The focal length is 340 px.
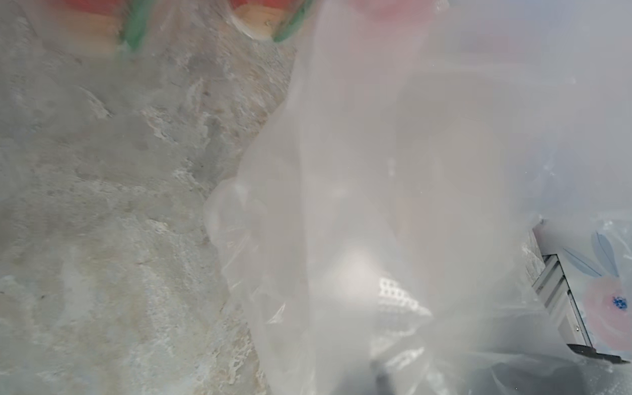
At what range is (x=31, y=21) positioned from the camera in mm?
268

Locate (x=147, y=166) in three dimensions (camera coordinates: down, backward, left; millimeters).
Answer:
(-23, -285, 125)

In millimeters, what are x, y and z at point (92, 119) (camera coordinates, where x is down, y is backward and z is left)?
(-54, -274, 157)

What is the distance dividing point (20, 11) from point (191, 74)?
10.8 centimetres

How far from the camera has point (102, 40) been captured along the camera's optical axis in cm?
26.1

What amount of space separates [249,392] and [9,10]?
12.05 inches

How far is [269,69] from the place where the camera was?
1.188ft

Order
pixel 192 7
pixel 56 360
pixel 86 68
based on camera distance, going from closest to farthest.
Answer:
pixel 56 360
pixel 86 68
pixel 192 7

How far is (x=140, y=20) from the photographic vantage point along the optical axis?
0.801 ft

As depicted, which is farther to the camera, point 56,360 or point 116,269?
point 116,269

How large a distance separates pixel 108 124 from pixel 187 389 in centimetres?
19.0

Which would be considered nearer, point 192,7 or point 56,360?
point 56,360

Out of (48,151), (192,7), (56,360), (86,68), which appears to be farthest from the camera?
(192,7)

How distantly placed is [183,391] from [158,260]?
0.089m

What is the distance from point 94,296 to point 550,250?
0.732 m

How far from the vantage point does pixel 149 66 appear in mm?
302

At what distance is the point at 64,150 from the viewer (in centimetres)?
26.2

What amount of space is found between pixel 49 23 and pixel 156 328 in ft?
0.710

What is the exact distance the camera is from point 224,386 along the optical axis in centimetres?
27.9

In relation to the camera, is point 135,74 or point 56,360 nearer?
point 56,360

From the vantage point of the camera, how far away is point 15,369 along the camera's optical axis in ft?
0.749

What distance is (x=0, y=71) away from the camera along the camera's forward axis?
0.835 ft

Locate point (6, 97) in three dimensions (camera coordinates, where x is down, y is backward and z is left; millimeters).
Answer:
(-61, -253, 195)
